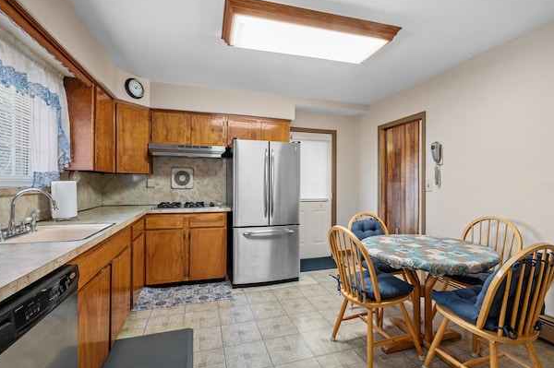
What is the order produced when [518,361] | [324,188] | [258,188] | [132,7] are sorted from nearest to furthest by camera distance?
[518,361] < [132,7] < [258,188] < [324,188]

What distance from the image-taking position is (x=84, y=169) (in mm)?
2513

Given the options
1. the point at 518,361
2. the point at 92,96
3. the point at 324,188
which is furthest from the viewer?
the point at 324,188

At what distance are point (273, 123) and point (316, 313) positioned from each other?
2514 mm

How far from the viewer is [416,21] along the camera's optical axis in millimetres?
2036

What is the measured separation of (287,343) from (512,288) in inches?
59.2

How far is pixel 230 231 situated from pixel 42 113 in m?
2.09

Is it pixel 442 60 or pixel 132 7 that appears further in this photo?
pixel 442 60

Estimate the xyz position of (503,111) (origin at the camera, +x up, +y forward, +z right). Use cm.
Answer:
(66, 238, 206)

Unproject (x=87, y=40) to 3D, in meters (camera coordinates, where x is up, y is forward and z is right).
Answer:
(1.17, 2.18, -1.54)

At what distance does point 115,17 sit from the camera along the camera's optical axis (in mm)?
2053

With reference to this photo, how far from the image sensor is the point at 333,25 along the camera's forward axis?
77.2 inches

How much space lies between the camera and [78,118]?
2.51 m

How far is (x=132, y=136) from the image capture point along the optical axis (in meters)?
3.19

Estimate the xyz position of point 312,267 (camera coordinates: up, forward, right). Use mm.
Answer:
(-1234, 3951, 531)

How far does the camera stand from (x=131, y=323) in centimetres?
236

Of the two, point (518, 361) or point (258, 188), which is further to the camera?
point (258, 188)

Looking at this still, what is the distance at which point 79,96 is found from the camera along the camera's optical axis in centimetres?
249

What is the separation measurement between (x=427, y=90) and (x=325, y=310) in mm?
2799

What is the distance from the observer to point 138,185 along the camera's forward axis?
3.61m

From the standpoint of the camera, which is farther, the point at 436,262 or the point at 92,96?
the point at 92,96

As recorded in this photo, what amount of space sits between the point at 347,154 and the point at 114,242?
3.71 m

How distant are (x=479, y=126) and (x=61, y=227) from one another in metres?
3.69
